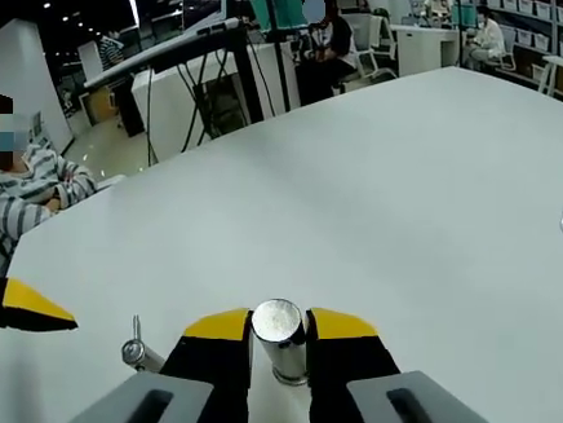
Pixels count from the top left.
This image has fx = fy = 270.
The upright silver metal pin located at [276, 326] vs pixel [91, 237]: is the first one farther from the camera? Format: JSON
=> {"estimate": false}
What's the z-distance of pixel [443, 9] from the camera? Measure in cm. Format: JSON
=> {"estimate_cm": 258.7}
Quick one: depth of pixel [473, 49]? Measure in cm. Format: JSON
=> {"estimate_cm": 238.9}
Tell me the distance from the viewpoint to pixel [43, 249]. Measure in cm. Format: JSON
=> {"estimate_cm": 26.0}
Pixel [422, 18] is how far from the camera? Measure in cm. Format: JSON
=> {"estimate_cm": 296.6}
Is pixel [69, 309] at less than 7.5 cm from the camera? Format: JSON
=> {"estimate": false}
